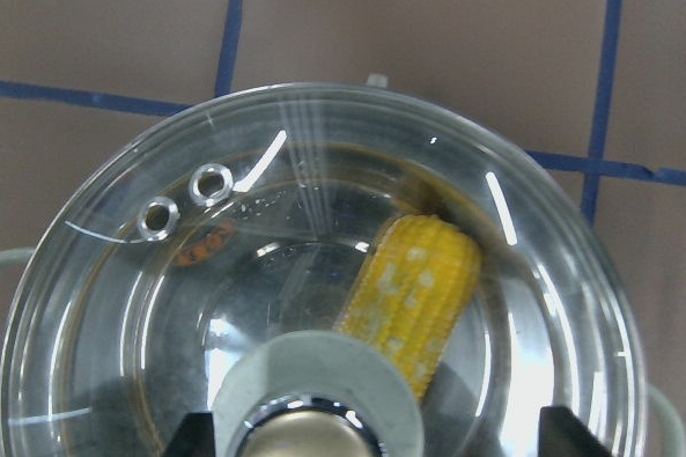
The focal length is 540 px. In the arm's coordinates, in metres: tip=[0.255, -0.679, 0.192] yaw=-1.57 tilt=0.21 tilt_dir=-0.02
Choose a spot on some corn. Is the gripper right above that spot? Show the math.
Corn: at (414, 287)
Going straight down, the gripper lands at: (372, 420)
Gap right in the image ≈ 0.026 m
Gap up in the image ≈ 0.038 m
Image right, in the arm's axes = (cos(yaw), sin(yaw)) = (cos(-1.57), sin(-1.57)) = (0.001, -1.000)
Image up, in the arm's axes = (-sin(yaw), cos(yaw)) = (1.000, 0.001)
Move = gap right × image right + gap up × image up = 0.026 × (0.001, -1.000) + 0.038 × (1.000, 0.001) = (0.038, -0.026) m
Goal = tip + move = (0.255, -0.679) + (0.038, -0.026) = (0.293, -0.705) m
Distance to move = √(0.038² + (-0.026)²) = 0.046 m
Lined up (within 0.02 m)? 0.046 ≥ 0.02, so no
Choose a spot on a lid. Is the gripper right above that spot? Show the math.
Lid: at (227, 233)
Going straight down, the gripper lands at: (372, 420)
Gap right in the image ≈ -0.066 m
Gap up in the image ≈ 0.068 m
Image right, in the arm's axes = (cos(yaw), sin(yaw)) = (cos(-1.57), sin(-1.57)) = (0.001, -1.000)
Image up, in the arm's axes = (-sin(yaw), cos(yaw)) = (1.000, 0.001)
Move = gap right × image right + gap up × image up = -0.066 × (0.001, -1.000) + 0.068 × (1.000, 0.001) = (0.068, 0.066) m
Goal = tip + move = (0.255, -0.679) + (0.068, 0.066) = (0.323, -0.613) m
Distance to move = √(0.068² + 0.066²) = 0.095 m
Lined up (within 0.02 m)? 0.095 ≥ 0.02, so no
